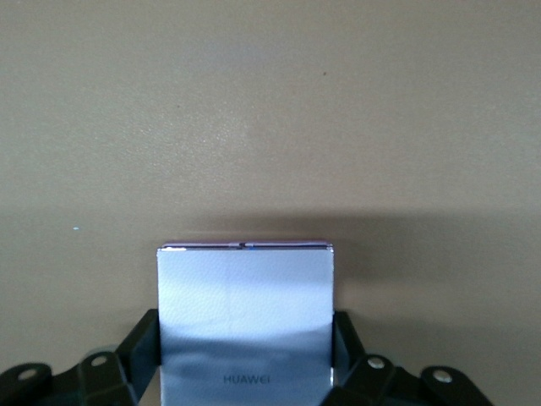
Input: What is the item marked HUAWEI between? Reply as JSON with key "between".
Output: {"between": "the two black gripper fingers"}
Input: What's the depth of the spot at pixel (439,74) in this frame, in cm? Roughly is fine. Leave out the unit.
Output: 14
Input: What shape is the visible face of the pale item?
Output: Roughly square
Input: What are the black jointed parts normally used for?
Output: Gripping and holding objects
Input: What's the distance to the phone near (246,314) from the camera position, in cm? Roughly is fine. Leave out the unit.
Output: 13
